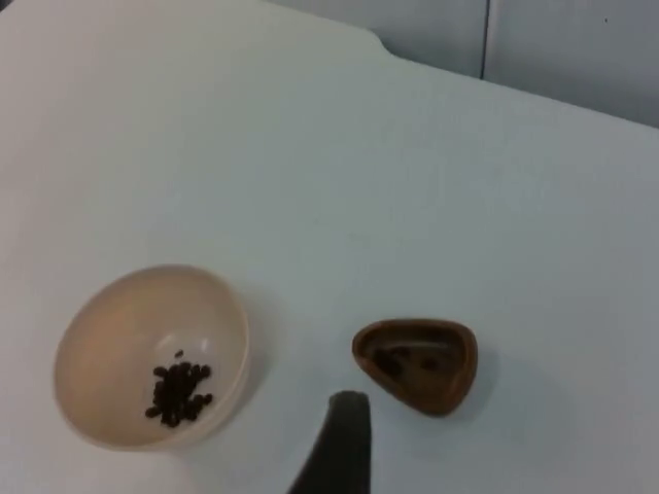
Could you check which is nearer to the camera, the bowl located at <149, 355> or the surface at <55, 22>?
The bowl located at <149, 355>.
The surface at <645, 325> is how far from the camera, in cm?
About 47.9 centimetres.
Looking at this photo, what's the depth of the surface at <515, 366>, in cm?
About 47.8 centimetres.
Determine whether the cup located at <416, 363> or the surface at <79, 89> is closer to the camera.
The cup located at <416, 363>.
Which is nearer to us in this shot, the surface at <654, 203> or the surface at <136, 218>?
The surface at <654, 203>.
